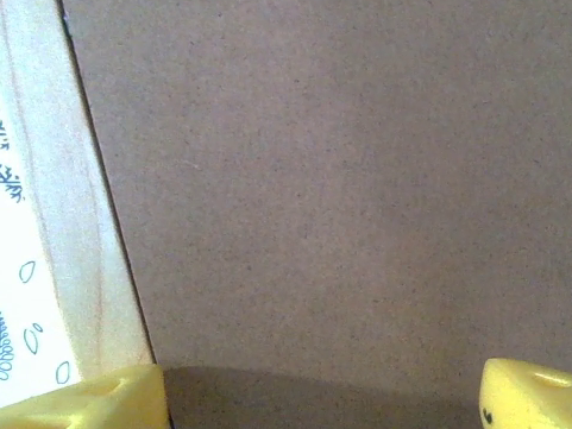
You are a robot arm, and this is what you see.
Q: How much distance separates the camera from the board seen at (x=388, y=137)? In metres, please. No need to be exact. Return JSON.
A: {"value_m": 0.11}
Q: Report the depth value at the moulding seen at (x=55, y=161). In metres, please. No need to be exact. Return JSON.
A: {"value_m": 0.10}
Q: Looking at this photo, what's the depth of the spot at (x=2, y=203)? In metres, please. No need to be exact. Return JSON.
A: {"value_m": 0.11}
Q: Need depth of the spot at (x=209, y=323) from the camera. In metres, please. No need to be exact. Return JSON.
A: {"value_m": 0.11}
Q: Estimate how far the board seen at (x=388, y=137) lies from the spot at (x=2, y=203) in the physical scene. In metres, please. No need to be exact. Return JSON.
A: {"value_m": 0.09}
Q: Find out if the spot at (x=341, y=411) is farther than 0.3 m from the camera
Return JSON.
A: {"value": false}
